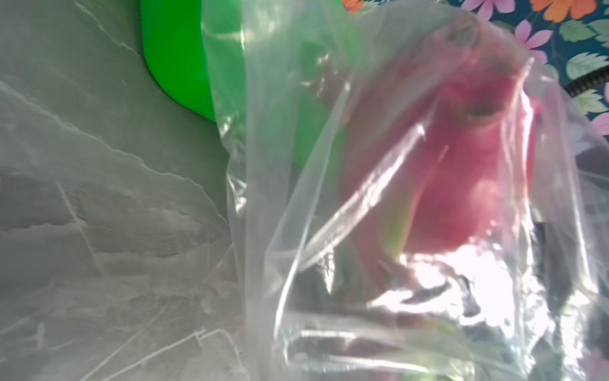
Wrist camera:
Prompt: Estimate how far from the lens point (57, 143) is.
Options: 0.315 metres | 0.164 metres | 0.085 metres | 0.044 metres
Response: 0.164 metres

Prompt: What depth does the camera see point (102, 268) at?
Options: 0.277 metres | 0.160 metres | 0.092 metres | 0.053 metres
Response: 0.160 metres

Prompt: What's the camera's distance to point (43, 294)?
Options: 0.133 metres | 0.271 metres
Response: 0.133 metres

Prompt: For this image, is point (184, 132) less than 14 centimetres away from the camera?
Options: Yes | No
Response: No

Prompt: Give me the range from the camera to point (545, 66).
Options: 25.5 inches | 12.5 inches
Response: 25.5 inches

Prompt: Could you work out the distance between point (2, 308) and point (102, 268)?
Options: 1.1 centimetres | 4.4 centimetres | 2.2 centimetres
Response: 4.4 centimetres

